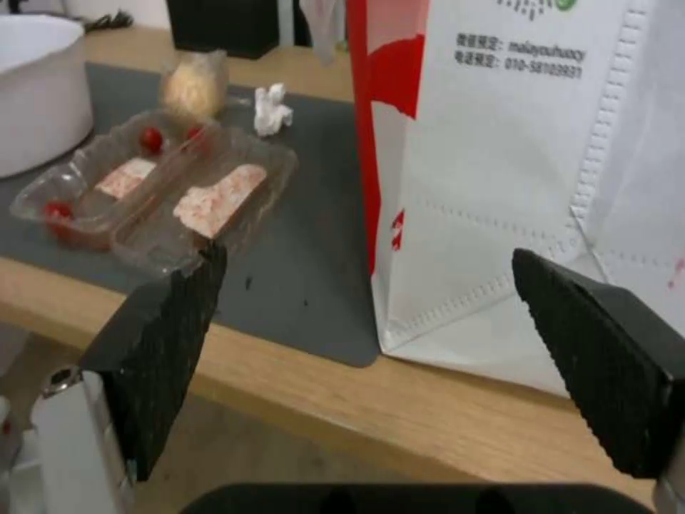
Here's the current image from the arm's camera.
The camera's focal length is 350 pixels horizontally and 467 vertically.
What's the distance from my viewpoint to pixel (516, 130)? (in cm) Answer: about 17.9 centimetres
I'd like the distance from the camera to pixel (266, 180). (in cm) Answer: about 41.0 centimetres
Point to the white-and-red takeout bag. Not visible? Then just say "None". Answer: (499, 178)
